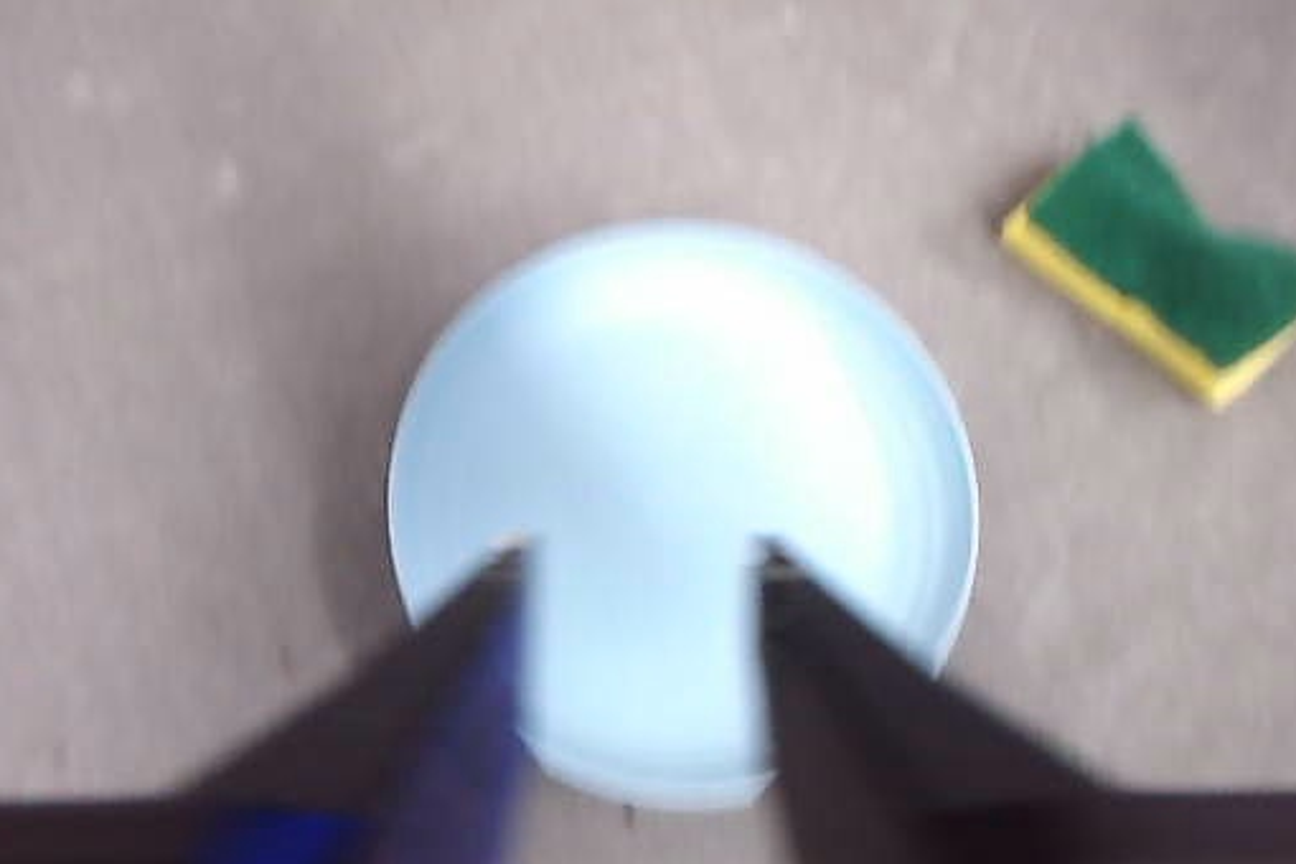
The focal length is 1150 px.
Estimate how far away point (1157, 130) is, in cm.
50.4
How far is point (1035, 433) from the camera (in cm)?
43.5
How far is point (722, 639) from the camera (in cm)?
39.0
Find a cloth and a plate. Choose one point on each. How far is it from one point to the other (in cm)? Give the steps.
Cloth: at (1172, 260), depth ≈ 43.4 cm
Plate: at (682, 494), depth ≈ 41.3 cm
Gap in the image plane ≈ 20.3 cm
Depth gap = 43.4 − 41.3 = 2.1 cm
Distance = √(gap in the image plane² + depth gap²) = √(20.3² + 2.1²) = 20.4 cm
